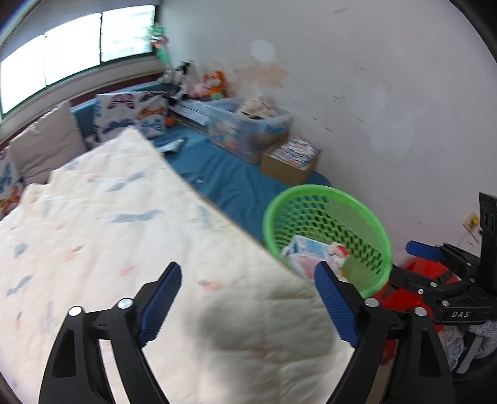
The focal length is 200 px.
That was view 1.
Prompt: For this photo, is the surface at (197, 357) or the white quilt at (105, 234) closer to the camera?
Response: The surface at (197, 357) is the nearer one.

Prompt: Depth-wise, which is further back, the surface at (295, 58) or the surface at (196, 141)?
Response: The surface at (196, 141) is deeper.

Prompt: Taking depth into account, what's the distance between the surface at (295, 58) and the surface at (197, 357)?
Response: 113.8 cm

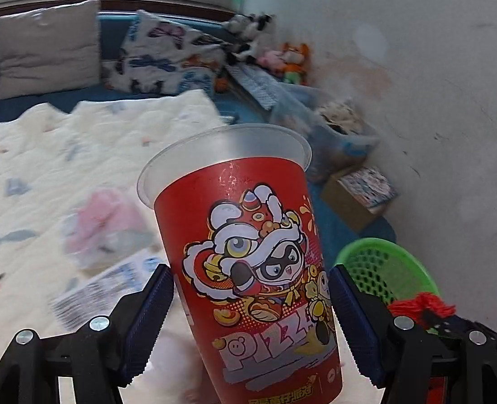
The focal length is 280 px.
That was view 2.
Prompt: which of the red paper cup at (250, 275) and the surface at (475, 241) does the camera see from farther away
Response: The surface at (475, 241) is farther.

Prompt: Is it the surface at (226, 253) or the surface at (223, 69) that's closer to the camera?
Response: The surface at (226, 253), by the look of it.

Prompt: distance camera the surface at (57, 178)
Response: Roughly 33.6 cm from the viewpoint.

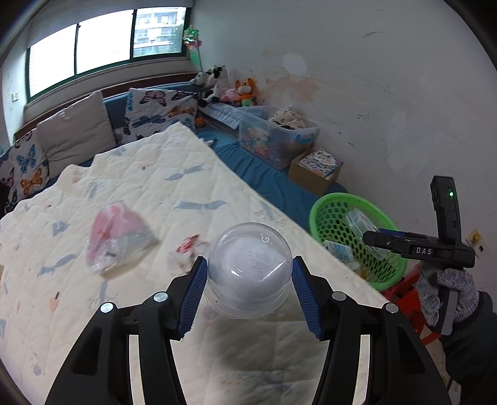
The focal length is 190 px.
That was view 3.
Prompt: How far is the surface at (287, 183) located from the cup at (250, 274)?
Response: About 85.2 cm apart.

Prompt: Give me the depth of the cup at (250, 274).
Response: About 12.7 cm from the camera.

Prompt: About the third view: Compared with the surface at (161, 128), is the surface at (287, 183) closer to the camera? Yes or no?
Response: yes

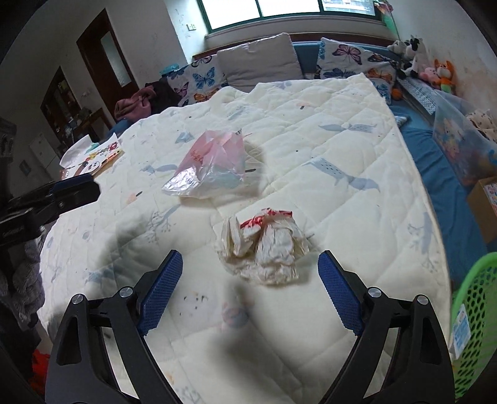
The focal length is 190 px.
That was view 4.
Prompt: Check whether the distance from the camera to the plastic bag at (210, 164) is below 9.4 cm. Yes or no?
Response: no

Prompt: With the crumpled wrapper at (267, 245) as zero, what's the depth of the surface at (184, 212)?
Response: Something like 10.1 cm.

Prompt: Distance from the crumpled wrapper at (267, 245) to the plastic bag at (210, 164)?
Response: Looks like 11.1 cm.

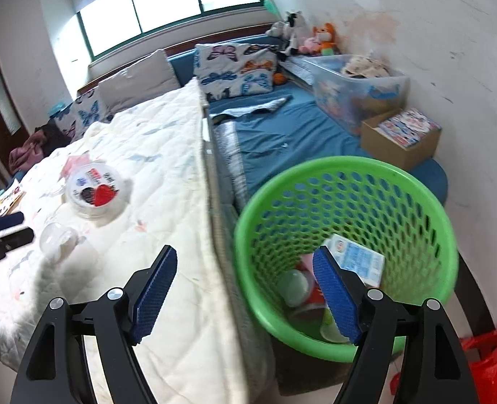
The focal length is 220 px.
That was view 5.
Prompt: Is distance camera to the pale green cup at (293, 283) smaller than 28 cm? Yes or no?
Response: no

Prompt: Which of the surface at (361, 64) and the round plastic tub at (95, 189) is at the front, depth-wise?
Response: The round plastic tub at (95, 189) sits closer.

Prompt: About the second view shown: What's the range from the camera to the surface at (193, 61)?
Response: The surface at (193, 61) sits about 136.4 cm away.

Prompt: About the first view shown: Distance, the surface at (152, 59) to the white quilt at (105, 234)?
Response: Around 229.9 cm.

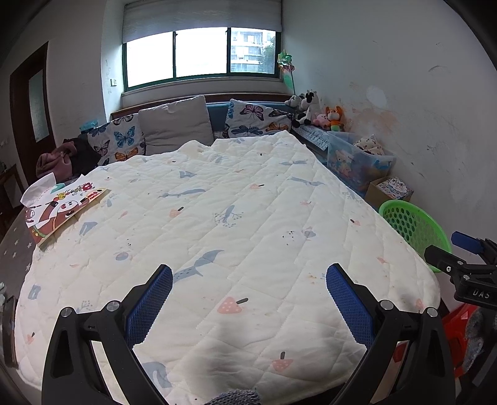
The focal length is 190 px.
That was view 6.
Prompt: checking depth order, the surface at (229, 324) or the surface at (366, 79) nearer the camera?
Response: The surface at (229, 324) is closest.

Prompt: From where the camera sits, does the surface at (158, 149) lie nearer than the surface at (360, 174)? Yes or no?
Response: no

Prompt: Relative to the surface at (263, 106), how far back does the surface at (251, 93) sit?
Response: Close to 29.0 cm.

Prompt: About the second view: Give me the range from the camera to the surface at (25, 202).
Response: The surface at (25, 202) sits about 28.8 cm away.

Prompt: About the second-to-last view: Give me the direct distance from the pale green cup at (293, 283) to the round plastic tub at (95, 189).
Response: About 33.9 cm, straight-line.

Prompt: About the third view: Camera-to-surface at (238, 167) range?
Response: Somewhere near 99.2 cm.

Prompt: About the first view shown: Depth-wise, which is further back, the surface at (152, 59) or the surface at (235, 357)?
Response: That's the surface at (152, 59).

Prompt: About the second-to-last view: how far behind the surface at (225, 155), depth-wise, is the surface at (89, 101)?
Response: Looks like 40.8 cm.

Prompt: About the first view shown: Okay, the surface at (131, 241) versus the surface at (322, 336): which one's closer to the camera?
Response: It looks like the surface at (322, 336) is nearer.

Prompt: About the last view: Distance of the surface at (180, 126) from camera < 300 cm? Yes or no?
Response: yes

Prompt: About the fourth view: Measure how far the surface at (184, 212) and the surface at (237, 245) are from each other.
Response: They're about 11.9 cm apart.

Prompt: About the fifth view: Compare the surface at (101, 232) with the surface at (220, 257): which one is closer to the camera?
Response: The surface at (220, 257), I think.

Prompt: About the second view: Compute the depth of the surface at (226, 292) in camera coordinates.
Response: It's roughly 9.4 cm from the lens.

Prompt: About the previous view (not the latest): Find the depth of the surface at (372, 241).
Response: The surface at (372, 241) sits about 35.6 cm away.

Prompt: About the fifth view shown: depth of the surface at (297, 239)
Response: That's 38.1 cm.

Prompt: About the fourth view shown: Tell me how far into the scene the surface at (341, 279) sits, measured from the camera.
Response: That's 8.3 cm.

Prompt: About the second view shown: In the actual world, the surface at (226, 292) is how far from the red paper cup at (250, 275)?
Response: About 1.0 cm.

